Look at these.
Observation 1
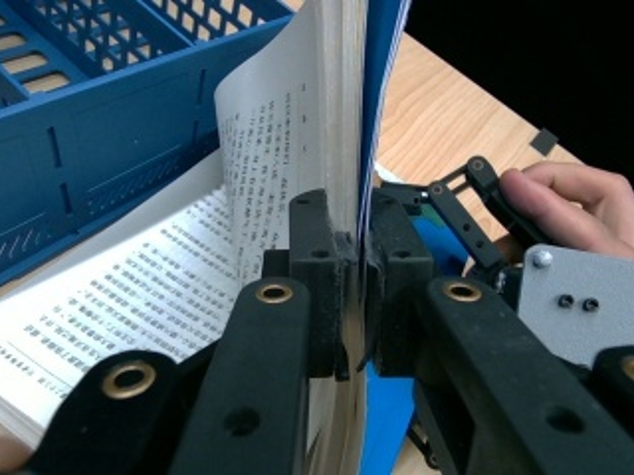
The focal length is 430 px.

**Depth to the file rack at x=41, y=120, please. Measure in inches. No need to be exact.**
about 6 inches

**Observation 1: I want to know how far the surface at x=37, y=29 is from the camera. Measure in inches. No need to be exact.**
about 12 inches

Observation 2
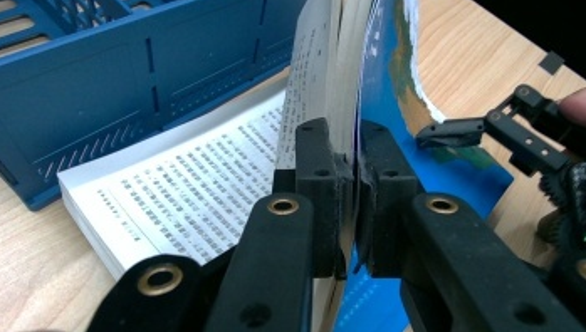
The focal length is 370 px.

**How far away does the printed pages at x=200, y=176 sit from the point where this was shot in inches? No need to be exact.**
about 9 inches

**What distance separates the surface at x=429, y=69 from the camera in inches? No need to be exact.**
about 14 inches

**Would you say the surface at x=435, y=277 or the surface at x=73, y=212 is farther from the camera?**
the surface at x=73, y=212

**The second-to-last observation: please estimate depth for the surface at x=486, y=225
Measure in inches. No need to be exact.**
about 13 inches

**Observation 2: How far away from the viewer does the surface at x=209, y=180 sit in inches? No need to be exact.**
about 9 inches

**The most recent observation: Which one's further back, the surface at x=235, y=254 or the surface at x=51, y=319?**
the surface at x=51, y=319

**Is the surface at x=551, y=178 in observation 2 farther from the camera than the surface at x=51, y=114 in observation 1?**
yep

